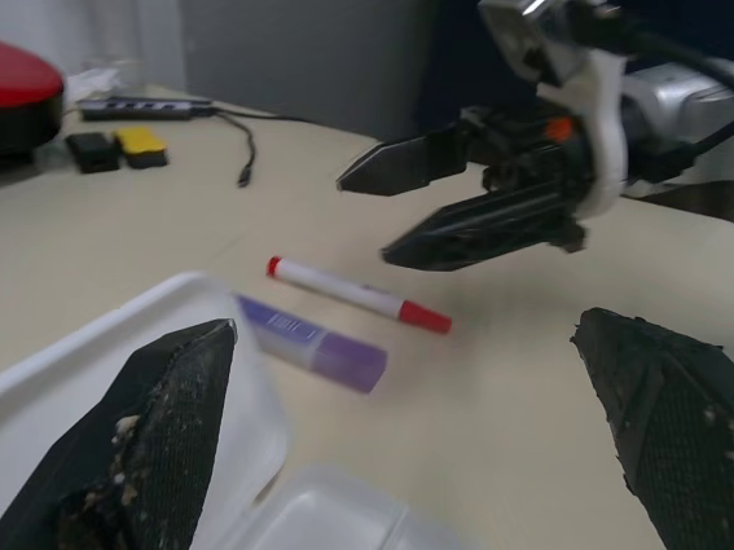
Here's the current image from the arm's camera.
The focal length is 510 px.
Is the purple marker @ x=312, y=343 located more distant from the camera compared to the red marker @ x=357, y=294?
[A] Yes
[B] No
B

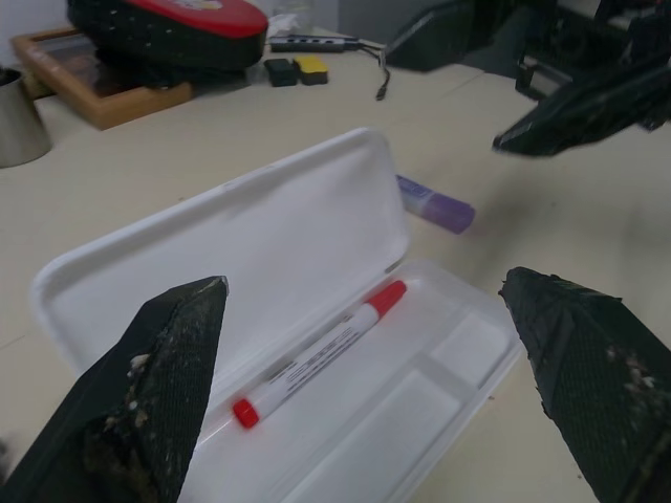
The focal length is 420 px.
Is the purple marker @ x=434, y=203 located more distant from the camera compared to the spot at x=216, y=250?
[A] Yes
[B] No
A

